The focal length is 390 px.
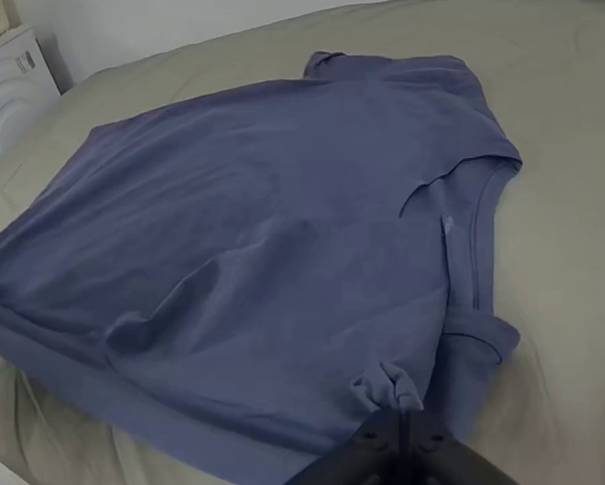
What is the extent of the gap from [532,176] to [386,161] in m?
0.119

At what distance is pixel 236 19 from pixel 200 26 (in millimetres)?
136

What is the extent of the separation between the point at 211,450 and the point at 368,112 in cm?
31.1

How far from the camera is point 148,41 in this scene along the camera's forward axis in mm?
1229

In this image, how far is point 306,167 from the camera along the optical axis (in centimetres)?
32.0

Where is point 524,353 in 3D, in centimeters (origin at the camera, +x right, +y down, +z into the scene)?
(11.6, 6.1, 17.5)

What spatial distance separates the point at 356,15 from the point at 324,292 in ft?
2.610

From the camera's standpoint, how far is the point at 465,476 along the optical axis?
0.216 ft

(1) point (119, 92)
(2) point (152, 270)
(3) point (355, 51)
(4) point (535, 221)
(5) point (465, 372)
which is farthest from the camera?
(1) point (119, 92)

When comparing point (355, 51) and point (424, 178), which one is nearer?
point (424, 178)

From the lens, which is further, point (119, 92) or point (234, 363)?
point (119, 92)

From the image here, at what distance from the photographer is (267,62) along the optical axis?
641 millimetres

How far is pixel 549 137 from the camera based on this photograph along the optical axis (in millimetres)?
287

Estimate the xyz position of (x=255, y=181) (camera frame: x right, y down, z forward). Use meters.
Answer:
(-0.041, -0.051, 0.325)

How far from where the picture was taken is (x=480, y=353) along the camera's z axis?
0.565 feet

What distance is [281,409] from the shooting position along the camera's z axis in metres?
0.179

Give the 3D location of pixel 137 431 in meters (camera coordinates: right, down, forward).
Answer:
(-0.099, 0.103, 0.193)

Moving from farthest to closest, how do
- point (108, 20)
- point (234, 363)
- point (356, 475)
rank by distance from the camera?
point (108, 20) > point (234, 363) > point (356, 475)

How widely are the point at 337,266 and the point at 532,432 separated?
0.486 ft

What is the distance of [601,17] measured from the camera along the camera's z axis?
0.500m

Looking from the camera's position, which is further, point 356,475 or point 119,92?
point 119,92

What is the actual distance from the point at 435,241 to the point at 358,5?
0.923 metres

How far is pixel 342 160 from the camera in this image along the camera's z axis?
0.314 m
